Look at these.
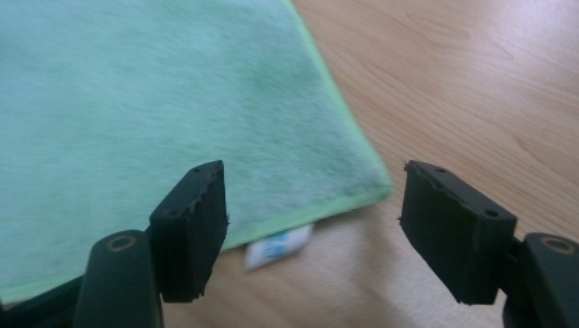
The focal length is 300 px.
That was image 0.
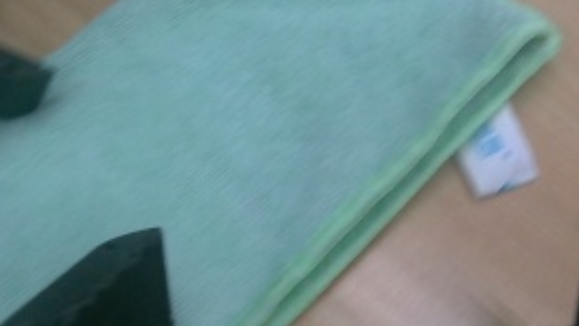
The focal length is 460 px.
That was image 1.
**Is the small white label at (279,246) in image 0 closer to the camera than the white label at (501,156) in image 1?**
yes

